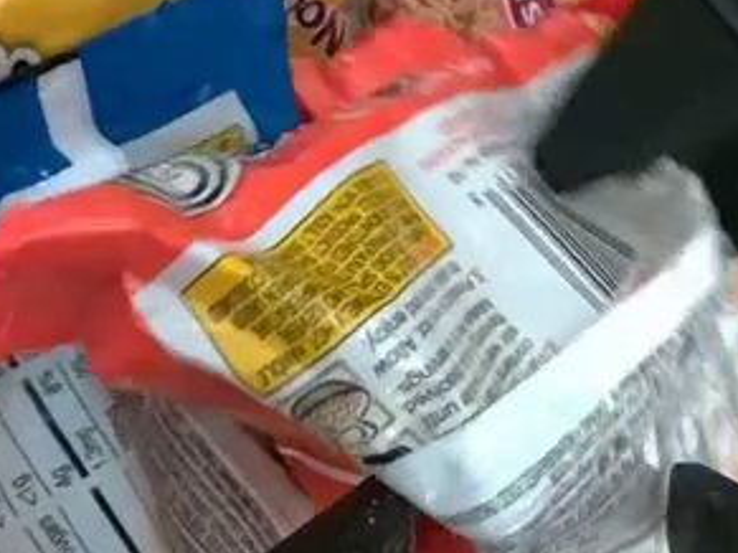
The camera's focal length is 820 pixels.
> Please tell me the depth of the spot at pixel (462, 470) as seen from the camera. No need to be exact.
9 centimeters
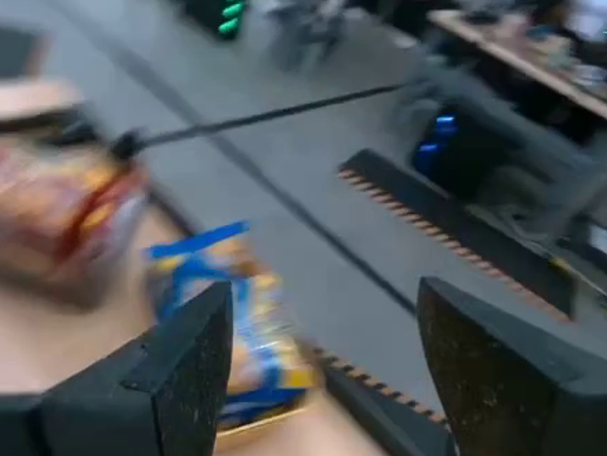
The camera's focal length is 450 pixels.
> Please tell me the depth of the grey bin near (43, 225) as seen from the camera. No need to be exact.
45 centimeters
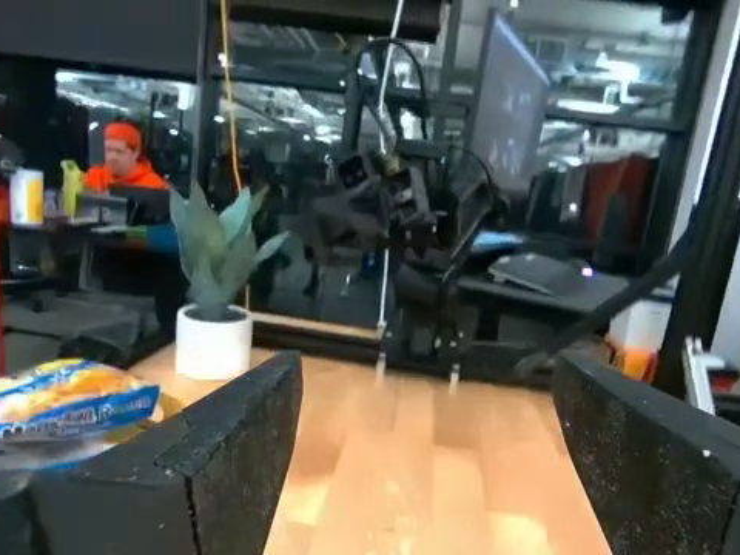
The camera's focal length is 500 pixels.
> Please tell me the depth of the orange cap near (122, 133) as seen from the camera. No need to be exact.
287 centimeters
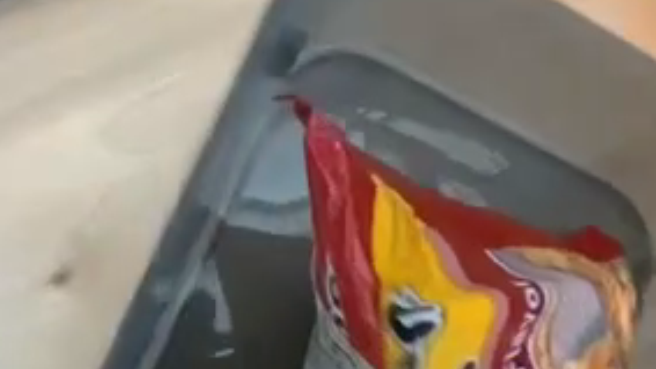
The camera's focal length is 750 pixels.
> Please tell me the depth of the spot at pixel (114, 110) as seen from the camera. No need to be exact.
19 centimeters
